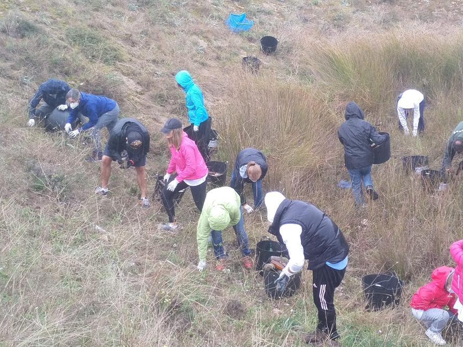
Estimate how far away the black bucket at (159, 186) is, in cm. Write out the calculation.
Opposite edges: (160, 174), (157, 200)
True size ≈ 36.3 cm
Size in the image = √((160 - 157)² + (200 - 174)²) = 26 px
Focal length ≈ 480 px
Distance from the camera = focal length × true size / size in the image = 480 × 36.3 / 26 = 670.2 cm
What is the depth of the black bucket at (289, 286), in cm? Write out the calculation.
Opposite edges: (264, 283), (300, 283)
True size ≈ 37.4 cm
Size in the image = 300 - 264 = 36 px
Distance from the camera = focal length × true size / size in the image = 480 × 37.4 / 36 = 498.7 cm
